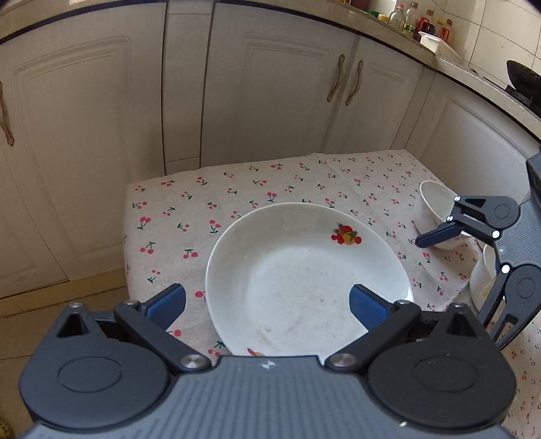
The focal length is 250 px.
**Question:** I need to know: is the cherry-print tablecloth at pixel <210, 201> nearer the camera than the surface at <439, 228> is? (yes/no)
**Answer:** No

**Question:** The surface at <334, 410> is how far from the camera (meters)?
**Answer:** 0.038 meters

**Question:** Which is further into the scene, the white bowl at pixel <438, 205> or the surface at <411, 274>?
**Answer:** The white bowl at pixel <438, 205>

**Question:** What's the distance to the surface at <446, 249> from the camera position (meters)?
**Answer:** 0.304 meters

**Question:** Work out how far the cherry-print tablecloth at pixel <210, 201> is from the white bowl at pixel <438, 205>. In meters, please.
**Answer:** 0.330 meters

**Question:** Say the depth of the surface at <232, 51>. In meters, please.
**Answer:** 0.426 meters

